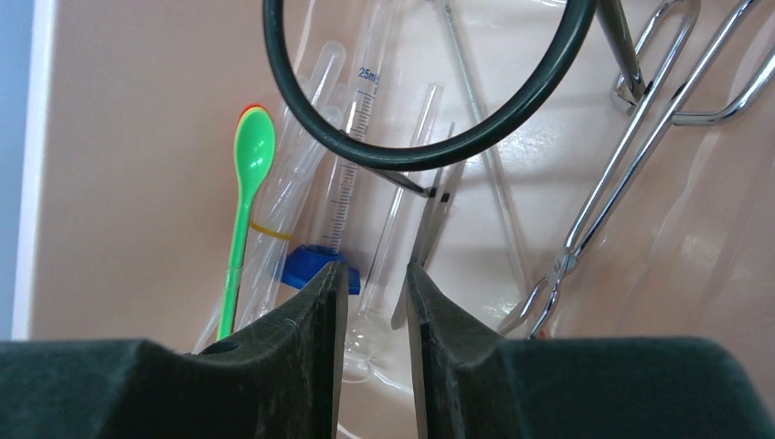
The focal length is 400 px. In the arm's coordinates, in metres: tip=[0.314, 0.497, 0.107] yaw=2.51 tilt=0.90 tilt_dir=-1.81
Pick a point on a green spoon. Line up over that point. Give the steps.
Green spoon: at (253, 142)
Spot straight below the gripper: (444, 247)
Offset right in the picture ≈ -0.062 m
Offset up in the picture ≈ 0.053 m
Picture right, in the arm's axes = (cos(yaw), sin(yaw)) = (cos(2.51), sin(2.51)) = (-0.807, 0.590)
Picture up, in the arm's axes = (-sin(yaw), cos(yaw)) = (-0.590, -0.807)
Move = offset right * picture right + offset up * picture up = -0.062 * (-0.807, 0.590) + 0.053 * (-0.590, -0.807) = (0.019, -0.079) m
Target = tip + move = (0.314, 0.497) + (0.019, -0.079) = (0.333, 0.418) m
Length of the move = sqrt(0.019^2 + (-0.079)^2) = 0.081 m
Lined up before moving (within 0.02 m)? 0.081 >= 0.02, so no
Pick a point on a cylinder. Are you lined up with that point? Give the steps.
Cylinder: at (342, 197)
Spot straight below the gripper: (444, 247)
Offset right in the picture ≈ -0.058 m
Offset up in the picture ≈ 0.028 m
Picture right, in the arm's axes = (cos(yaw), sin(yaw)) = (cos(2.51), sin(2.51)) = (-0.807, 0.590)
Picture up, in the arm's axes = (-sin(yaw), cos(yaw)) = (-0.590, -0.807)
Move = offset right * picture right + offset up * picture up = -0.058 * (-0.807, 0.590) + 0.028 * (-0.590, -0.807) = (0.030, -0.057) m
Target = tip + move = (0.314, 0.497) + (0.030, -0.057) = (0.344, 0.440) m
Length of the move = sqrt(0.030^2 + (-0.057)^2) = 0.064 m
Lined up (within 0.02 m)? 0.064 >= 0.02, so no
